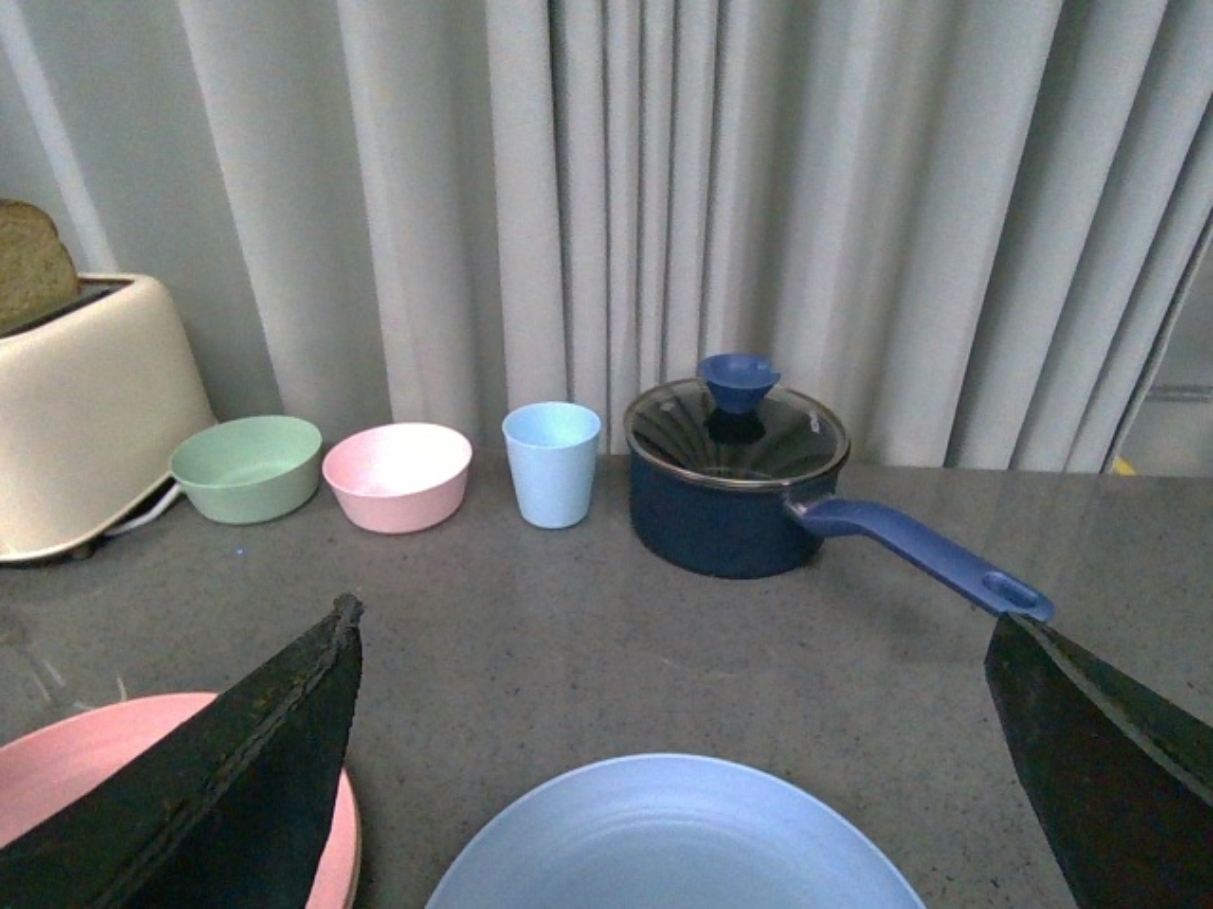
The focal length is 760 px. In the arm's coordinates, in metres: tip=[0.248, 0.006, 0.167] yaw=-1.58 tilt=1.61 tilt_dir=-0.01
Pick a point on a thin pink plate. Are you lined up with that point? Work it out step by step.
Thin pink plate: at (52, 766)
Where the gripper would land, going straight down: below the picture
Gap right in the picture ≈ -0.294 m
Gap up in the picture ≈ 0.183 m
Picture right, in the arm's axes = (cos(yaw), sin(yaw)) = (cos(-1.58), sin(-1.58)) = (-0.009, -1.000)
Picture up, in the arm's axes = (-sin(yaw), cos(yaw)) = (1.000, -0.009)
Move = gap right × picture right + gap up × picture up = -0.294 × (-0.009, -1.000) + 0.183 × (1.000, -0.009) = (0.186, 0.292) m
Goal = tip + move = (0.248, 0.006) + (0.186, 0.292) = (0.434, 0.298) m
Distance to move = √(0.186² + 0.292²) = 0.346 m
Lined up (within 0.02 m)? 0.346 ≥ 0.02, so no
